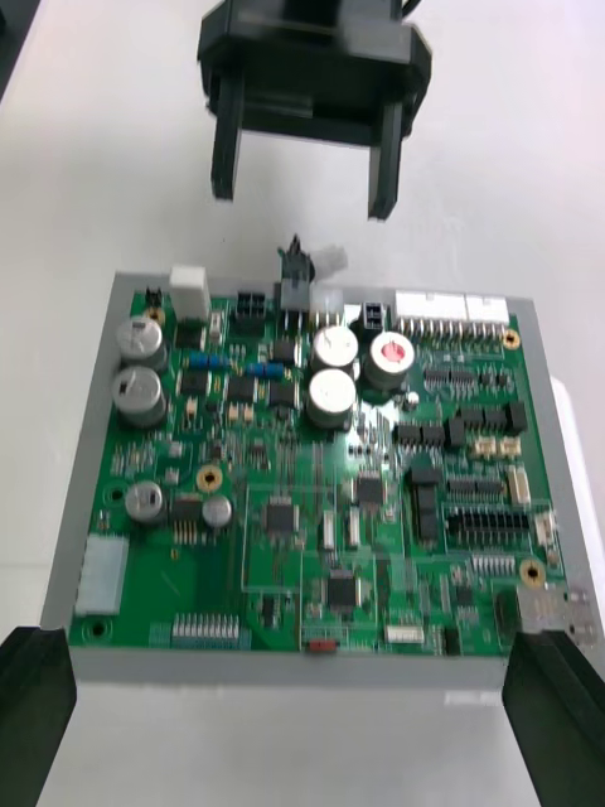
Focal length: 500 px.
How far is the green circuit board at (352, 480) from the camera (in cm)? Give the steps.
Physical size ≈ 16.9 cm
Edges: (100, 468), (548, 490)
Apparent size = √((548 - 100)² + (490 - 468)²) = 449 px
Distance from the camera = focal length · physical size / apparent size = 500 · 16.9 / 449 = 18.8 cm
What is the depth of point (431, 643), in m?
0.166
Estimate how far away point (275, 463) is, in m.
0.188
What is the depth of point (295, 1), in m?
0.238
